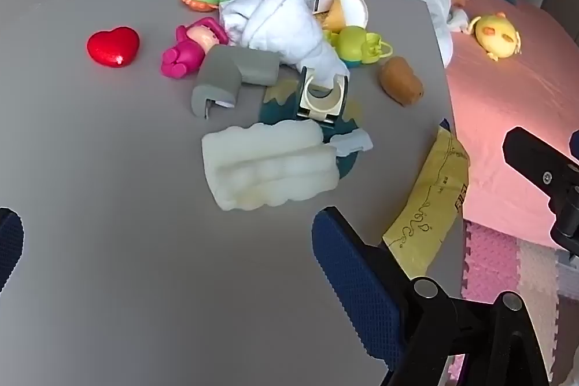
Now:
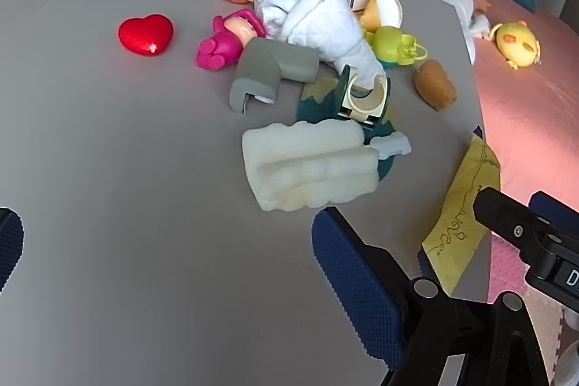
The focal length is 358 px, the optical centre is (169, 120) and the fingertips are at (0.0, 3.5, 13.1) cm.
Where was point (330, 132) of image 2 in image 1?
[289, 132]
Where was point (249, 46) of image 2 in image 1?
[210, 53]
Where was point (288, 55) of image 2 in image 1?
[248, 60]
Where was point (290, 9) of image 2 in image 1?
[250, 15]
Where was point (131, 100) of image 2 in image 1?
[99, 110]
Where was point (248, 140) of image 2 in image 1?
[207, 143]
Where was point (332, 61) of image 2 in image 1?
[294, 63]
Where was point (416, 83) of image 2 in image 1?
[382, 80]
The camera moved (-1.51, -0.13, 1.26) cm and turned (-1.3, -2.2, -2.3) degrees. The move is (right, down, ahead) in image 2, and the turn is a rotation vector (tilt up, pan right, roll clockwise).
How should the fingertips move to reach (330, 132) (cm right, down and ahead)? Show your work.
In image 1: (289, 132)
Lens distortion: too large to triangulate
Depth ≈ 20.1 cm
Right of the camera ≈ 9.7 cm
Down from the camera ≈ 0.7 cm
From the fingertips = (right, down, depth) − fingertips = (9.7, 0.7, 20.1) − (0.0, 3.5, 13.1) = (9.7, -2.8, 7.0) cm
Would the fingertips close on that exact spot? no
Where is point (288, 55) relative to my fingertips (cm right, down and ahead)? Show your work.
In image 1: (248, 60)
Lens distortion: too large to triangulate
Depth ≈ 25.4 cm
Right of the camera ≈ 8.9 cm
Down from the camera ≈ -4.9 cm
From the fingertips = (right, down, depth) − fingertips = (8.9, -4.9, 25.4) − (0.0, 3.5, 13.1) = (8.9, -8.4, 12.3) cm
Would the fingertips close on that exact spot? no
